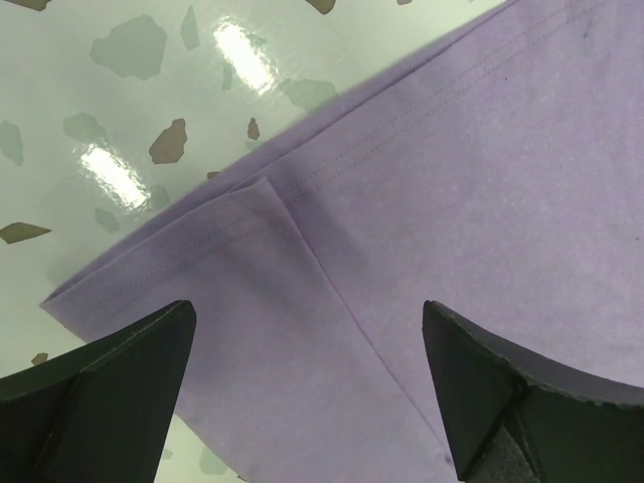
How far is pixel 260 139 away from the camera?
6.56 inches

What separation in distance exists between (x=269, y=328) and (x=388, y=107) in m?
0.117

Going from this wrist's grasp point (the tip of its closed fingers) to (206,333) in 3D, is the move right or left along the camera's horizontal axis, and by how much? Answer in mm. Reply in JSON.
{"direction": "left", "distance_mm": 49}

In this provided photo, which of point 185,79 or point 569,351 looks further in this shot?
point 569,351

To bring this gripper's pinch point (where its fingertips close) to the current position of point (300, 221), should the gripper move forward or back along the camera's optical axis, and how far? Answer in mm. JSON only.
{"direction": "forward", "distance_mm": 31}

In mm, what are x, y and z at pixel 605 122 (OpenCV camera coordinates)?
(142, -63, 199)

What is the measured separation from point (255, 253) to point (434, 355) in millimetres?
90

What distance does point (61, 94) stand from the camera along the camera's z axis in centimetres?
14.7

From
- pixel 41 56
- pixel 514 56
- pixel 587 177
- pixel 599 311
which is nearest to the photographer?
pixel 41 56

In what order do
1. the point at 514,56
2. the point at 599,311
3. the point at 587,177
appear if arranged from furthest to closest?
the point at 599,311 > the point at 587,177 > the point at 514,56

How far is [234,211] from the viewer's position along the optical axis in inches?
6.77

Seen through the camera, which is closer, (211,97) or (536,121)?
(211,97)

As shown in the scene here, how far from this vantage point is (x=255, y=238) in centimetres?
17.7

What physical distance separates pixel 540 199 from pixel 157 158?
0.186 m

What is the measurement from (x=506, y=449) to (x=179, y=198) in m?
0.145

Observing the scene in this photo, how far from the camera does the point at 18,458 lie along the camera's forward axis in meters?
0.064

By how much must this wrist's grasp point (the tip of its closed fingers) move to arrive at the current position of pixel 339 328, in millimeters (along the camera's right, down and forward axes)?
(14, 18, 49)

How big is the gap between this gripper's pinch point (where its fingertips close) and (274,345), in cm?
5.4

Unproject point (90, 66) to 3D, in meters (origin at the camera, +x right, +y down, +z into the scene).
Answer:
(-0.090, -0.067, 0.147)

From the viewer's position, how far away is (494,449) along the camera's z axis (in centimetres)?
8.7

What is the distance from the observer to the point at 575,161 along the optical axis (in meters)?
0.201

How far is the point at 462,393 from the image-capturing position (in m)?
0.106

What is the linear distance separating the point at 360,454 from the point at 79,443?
0.176 m

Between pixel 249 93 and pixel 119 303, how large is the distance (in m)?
0.107

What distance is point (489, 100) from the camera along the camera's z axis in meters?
0.183

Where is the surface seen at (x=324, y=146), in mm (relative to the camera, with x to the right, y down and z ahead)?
(-2, -43, 172)

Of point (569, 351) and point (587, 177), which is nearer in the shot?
point (587, 177)
